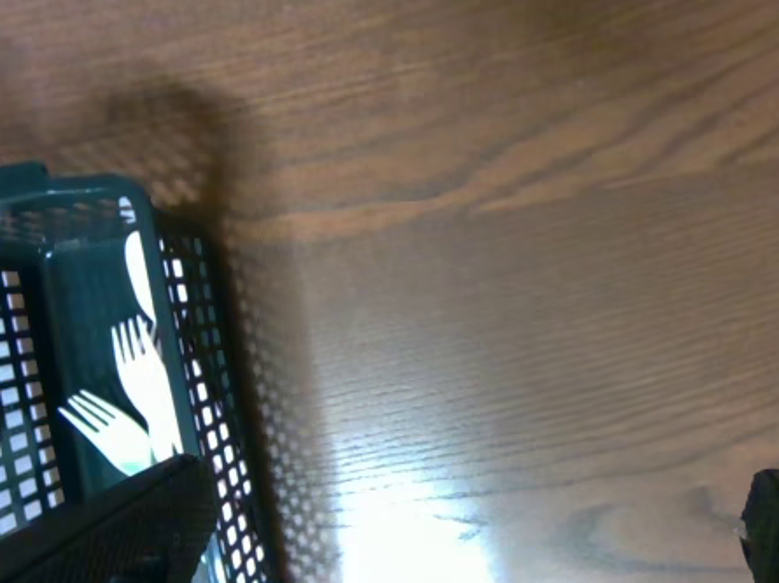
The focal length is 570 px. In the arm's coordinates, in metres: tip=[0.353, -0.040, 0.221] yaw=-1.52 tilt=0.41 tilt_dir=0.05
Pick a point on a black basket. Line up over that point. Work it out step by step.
Black basket: pixel (27, 291)
Spot straight below the gripper: (476, 351)
Offset right in the picture ≈ -0.250 m
Offset up in the picture ≈ 0.035 m
Picture right, in the arm's axes = (cos(yaw), sin(yaw)) = (cos(-1.52), sin(-1.52)) = (0.051, -0.999)
Picture up, in the arm's axes = (-sin(yaw), cos(yaw)) = (0.999, 0.051)
Move = offset right · picture right + offset up · picture up = -0.250 · (0.051, -0.999) + 0.035 · (0.999, 0.051) = (0.022, 0.252) m
Goal = tip + move = (0.353, -0.040) + (0.022, 0.252) = (0.375, 0.212) m
Distance to move = √(0.022² + 0.252²) = 0.253 m
Lined up already (within 0.02 m)? 0.253 ≥ 0.02, so no
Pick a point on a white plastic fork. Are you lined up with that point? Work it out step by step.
White plastic fork: pixel (107, 426)
Spot straight below the gripper: (476, 351)
Offset right in the picture ≈ -0.206 m
Offset up in the picture ≈ -0.041 m
Picture right, in the arm's axes = (cos(yaw), sin(yaw)) = (cos(-1.52), sin(-1.52)) = (0.051, -0.999)
Picture up, in the arm's axes = (-sin(yaw), cos(yaw)) = (0.999, 0.051)
Move = offset right · picture right + offset up · picture up = -0.206 · (0.051, -0.999) + (-0.041) · (0.999, 0.051) = (-0.051, 0.204) m
Goal = tip + move = (0.353, -0.040) + (-0.051, 0.204) = (0.302, 0.164) m
Distance to move = √((-0.051)² + 0.204²) = 0.210 m
Lined up (within 0.02 m)? 0.210 ≥ 0.02, so no
